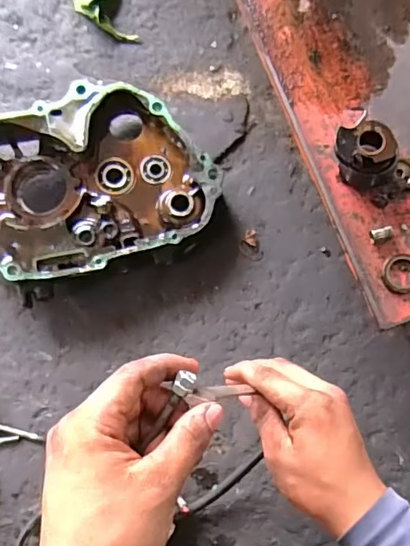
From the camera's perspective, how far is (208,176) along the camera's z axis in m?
0.523

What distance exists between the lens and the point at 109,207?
1.708 feet

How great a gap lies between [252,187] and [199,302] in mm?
137

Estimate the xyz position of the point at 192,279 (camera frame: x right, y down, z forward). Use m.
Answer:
(-0.012, 0.010, 0.539)

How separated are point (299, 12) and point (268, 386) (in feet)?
0.918

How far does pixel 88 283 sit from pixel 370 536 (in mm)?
362

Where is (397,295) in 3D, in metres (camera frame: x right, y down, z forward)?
(0.133, 0.017, 0.346)

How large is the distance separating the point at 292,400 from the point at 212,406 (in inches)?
3.10

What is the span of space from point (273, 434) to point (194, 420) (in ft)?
0.329

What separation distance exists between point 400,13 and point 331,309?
253 mm

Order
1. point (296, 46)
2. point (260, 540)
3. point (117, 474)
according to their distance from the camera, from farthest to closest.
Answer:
point (260, 540)
point (296, 46)
point (117, 474)

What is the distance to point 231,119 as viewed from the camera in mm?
583

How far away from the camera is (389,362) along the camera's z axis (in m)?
0.494

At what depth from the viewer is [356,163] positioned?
1.129ft

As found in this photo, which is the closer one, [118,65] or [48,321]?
[48,321]

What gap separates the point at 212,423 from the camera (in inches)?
10.97

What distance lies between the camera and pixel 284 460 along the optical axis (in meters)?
0.331

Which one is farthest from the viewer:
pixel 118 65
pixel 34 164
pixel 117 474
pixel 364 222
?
pixel 118 65

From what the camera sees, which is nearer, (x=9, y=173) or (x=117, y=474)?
(x=117, y=474)

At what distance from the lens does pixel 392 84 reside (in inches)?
15.36

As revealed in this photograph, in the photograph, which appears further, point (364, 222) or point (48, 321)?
point (48, 321)

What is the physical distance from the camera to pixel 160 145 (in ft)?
1.829

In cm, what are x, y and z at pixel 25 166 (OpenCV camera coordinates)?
(-17.8, -10.2, 55.3)
